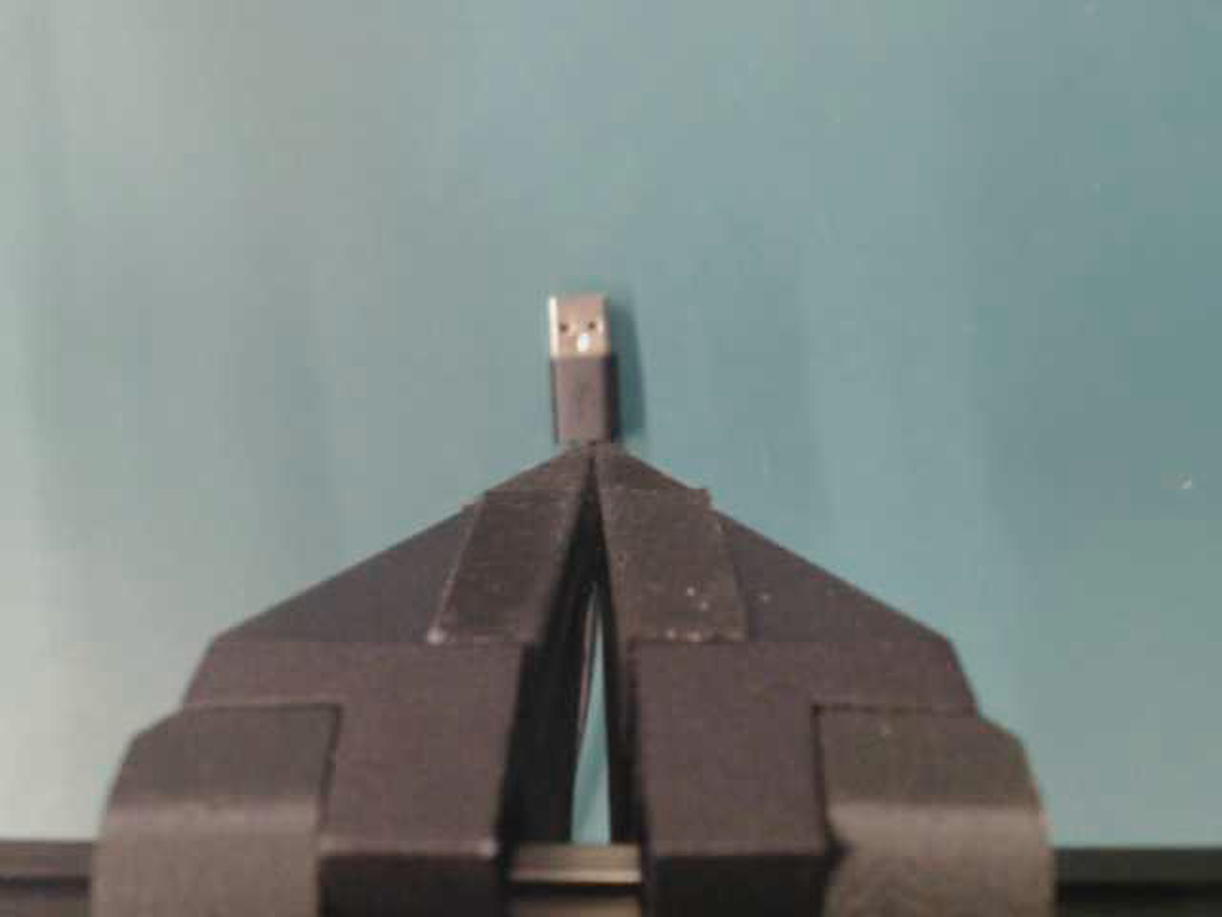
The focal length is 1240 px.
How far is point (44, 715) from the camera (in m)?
0.255
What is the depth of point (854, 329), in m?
0.236
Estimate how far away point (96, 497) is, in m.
0.256
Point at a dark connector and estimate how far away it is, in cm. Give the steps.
Position in the image: (583, 392)
Endpoints: (553, 371), (615, 367)
Size in pixels = sqrt((615 - 553)^2 + (371 - 367)^2) = 62 px
True size: about 1.2 cm
Distance = focal length * true size / size in pixels = 1240 * 1.2 / 62 = 24.0 cm
